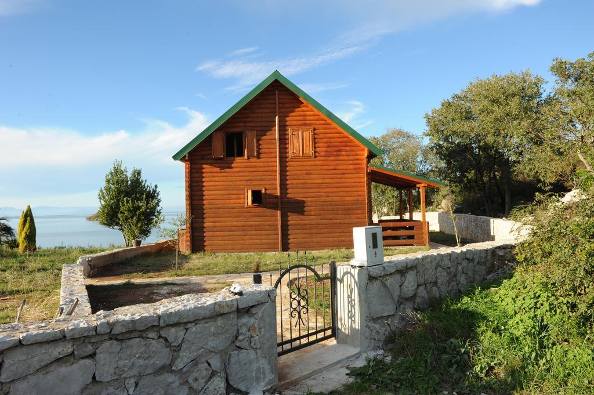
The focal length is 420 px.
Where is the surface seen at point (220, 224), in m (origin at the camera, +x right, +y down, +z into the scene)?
(-3.17, 1.11, 17.61)

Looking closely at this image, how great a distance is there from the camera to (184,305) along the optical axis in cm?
437

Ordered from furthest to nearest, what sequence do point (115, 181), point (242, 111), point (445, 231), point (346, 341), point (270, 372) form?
1. point (445, 231)
2. point (115, 181)
3. point (242, 111)
4. point (346, 341)
5. point (270, 372)

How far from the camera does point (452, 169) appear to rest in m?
32.5

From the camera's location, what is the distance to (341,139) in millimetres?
17844

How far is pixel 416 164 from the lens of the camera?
4122 centimetres

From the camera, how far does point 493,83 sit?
94.7 feet

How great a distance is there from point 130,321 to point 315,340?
299 centimetres

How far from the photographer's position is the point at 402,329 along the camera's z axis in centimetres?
671

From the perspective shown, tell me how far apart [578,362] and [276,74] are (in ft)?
47.4

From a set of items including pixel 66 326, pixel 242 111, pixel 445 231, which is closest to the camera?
pixel 66 326

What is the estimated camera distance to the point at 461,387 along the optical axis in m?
5.35

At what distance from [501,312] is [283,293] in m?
4.56

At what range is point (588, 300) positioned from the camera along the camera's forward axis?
6.26 metres

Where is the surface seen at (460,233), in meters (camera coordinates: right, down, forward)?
(9.78, 2.15, 25.39)

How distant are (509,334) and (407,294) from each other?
1.56 m

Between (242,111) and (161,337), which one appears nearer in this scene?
(161,337)

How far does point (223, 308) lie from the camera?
4566mm

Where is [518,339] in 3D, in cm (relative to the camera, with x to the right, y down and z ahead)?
(323, 207, 618)

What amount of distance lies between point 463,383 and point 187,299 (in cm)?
365

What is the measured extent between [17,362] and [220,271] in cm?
954

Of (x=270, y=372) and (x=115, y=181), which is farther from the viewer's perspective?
(x=115, y=181)

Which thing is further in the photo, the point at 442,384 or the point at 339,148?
the point at 339,148
